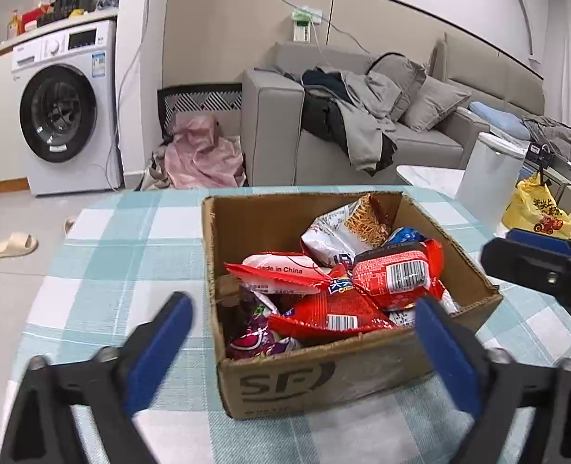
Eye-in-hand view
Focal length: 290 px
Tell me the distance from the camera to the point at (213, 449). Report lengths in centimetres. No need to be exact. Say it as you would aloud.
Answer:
Twenty-one centimetres
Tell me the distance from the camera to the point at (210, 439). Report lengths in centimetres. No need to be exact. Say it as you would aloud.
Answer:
Twenty-two centimetres
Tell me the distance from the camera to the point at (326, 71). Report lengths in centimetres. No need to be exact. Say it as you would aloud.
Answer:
Two hundred five centimetres
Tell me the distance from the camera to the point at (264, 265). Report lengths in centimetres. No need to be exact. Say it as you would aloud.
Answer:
Twenty-five centimetres
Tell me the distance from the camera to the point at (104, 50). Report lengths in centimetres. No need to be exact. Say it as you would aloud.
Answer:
One hundred twenty-four centimetres
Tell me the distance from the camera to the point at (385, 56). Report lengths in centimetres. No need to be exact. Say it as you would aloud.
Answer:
One hundred ninety-one centimetres
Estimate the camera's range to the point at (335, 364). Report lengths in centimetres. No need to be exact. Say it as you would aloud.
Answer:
Eighteen centimetres
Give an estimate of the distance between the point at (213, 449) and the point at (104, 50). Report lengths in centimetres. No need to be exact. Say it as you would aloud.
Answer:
One hundred ninety-nine centimetres
